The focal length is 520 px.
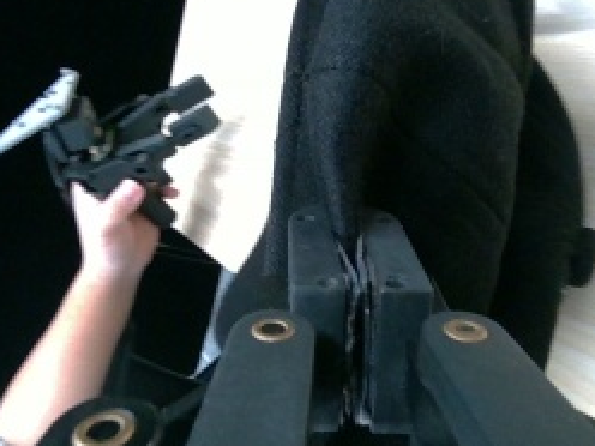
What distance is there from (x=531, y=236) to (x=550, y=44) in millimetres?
93

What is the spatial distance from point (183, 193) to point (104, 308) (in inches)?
5.98

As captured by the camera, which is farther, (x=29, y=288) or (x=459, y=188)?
(x=29, y=288)

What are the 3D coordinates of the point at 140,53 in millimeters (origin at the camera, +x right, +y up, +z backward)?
(-388, 418, -1274)

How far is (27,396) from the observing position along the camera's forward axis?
0.474 m

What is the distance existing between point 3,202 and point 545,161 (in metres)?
1.274

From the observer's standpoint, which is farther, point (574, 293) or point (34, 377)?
point (34, 377)

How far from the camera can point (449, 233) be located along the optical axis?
0.137 m

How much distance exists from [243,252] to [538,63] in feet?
0.930

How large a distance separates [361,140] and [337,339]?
0.047 metres

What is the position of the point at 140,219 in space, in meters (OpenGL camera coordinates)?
(-0.144, 0.003, -0.476)

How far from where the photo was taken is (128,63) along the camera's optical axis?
1264 mm

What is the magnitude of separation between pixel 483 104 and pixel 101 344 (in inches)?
17.96

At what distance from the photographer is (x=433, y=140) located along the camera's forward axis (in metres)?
0.136

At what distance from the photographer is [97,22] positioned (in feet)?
3.951

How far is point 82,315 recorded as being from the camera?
0.485 metres

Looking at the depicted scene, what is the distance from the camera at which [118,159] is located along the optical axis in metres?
0.423

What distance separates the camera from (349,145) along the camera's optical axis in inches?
4.41

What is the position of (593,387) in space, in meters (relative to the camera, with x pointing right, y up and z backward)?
(0.113, -0.063, -0.199)

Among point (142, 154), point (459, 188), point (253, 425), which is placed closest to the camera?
point (253, 425)

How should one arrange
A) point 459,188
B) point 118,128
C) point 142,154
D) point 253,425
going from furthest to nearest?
point 118,128, point 142,154, point 459,188, point 253,425

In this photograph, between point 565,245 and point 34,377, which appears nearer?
point 565,245

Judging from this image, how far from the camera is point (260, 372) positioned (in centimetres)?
6.5
